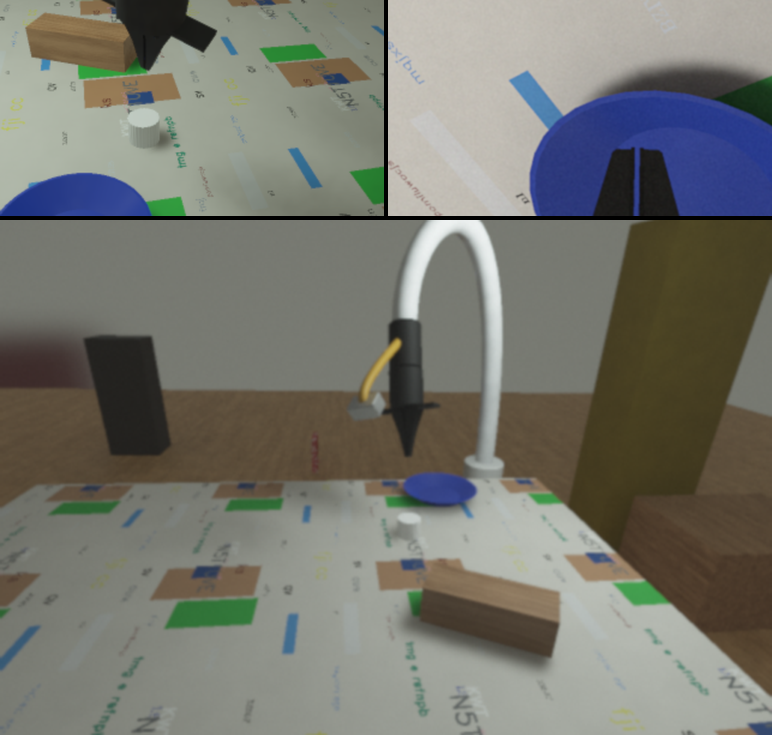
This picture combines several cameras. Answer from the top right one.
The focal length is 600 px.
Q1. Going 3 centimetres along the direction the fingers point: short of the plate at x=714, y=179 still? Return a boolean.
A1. true

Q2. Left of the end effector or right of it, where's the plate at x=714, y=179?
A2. right

